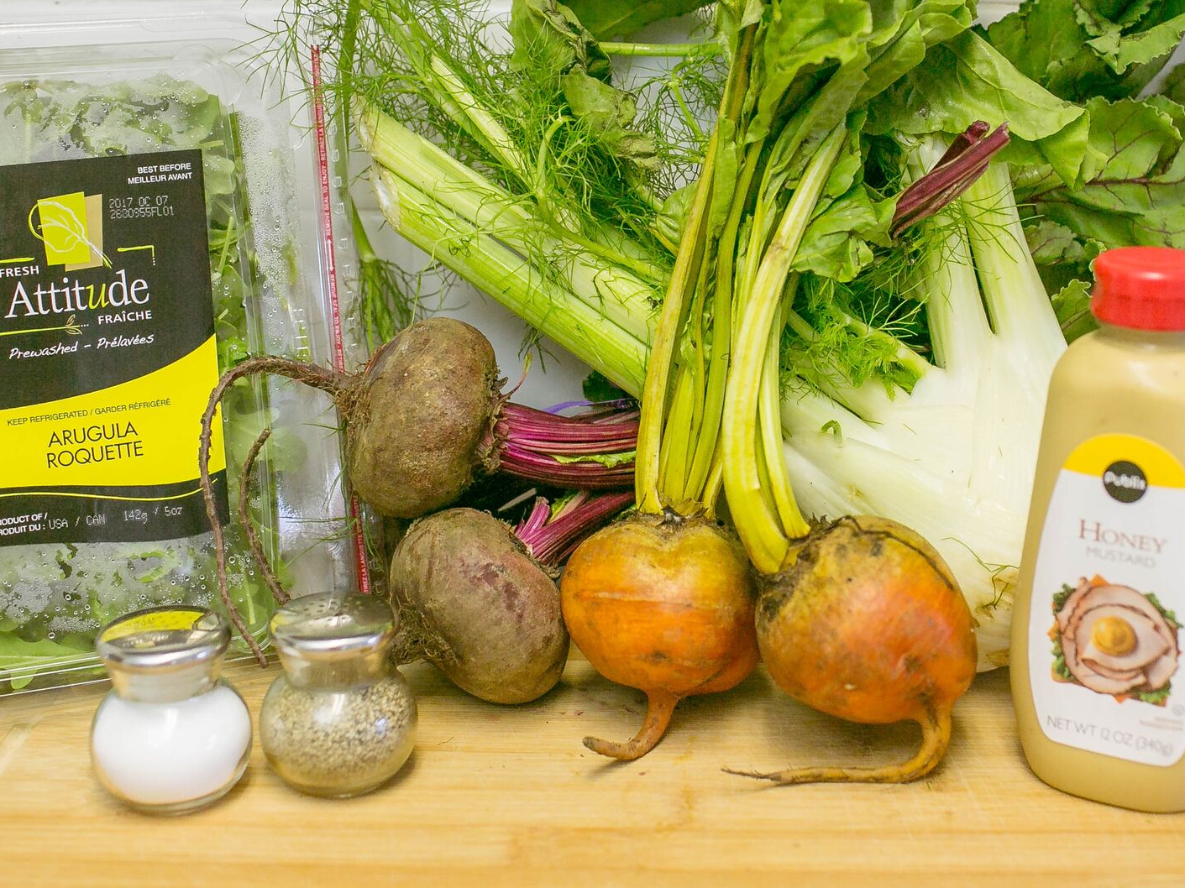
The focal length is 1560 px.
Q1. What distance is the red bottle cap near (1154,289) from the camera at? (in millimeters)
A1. 469 millimeters

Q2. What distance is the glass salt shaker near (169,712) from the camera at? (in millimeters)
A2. 509 millimeters

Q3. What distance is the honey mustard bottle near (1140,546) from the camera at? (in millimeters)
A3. 490 millimeters

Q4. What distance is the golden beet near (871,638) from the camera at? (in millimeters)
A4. 508 millimeters

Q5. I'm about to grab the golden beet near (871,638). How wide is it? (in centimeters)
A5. 6.9 centimeters

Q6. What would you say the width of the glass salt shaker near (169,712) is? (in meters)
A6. 0.050 meters

